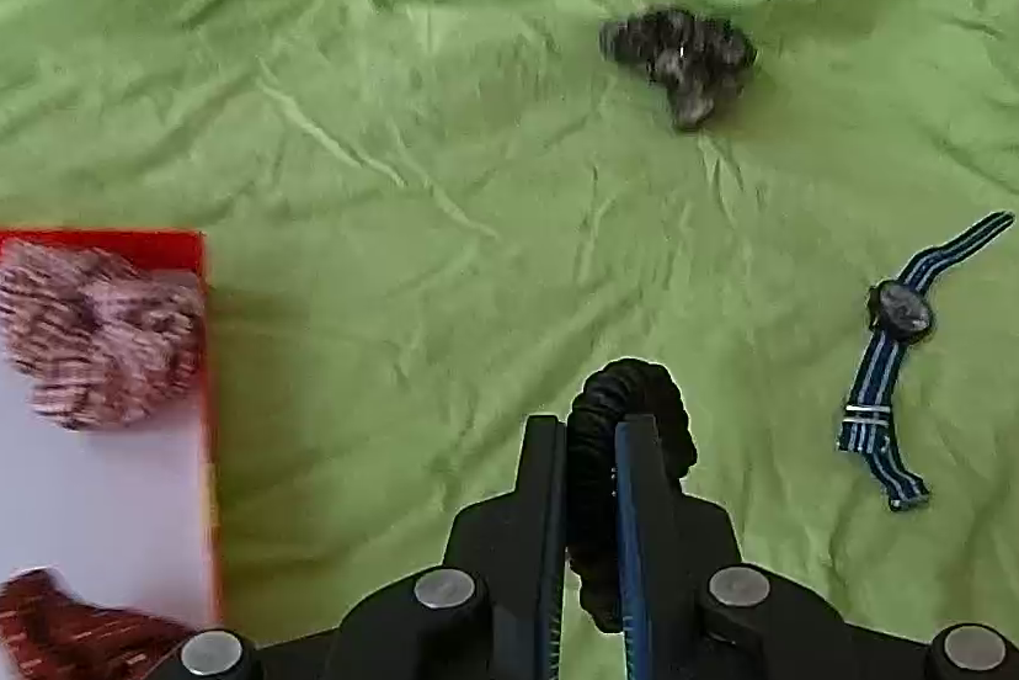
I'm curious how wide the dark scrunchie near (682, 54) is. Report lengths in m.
about 0.084 m
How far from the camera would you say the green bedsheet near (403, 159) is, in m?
about 0.392 m
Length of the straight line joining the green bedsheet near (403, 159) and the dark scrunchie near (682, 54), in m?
about 0.185 m
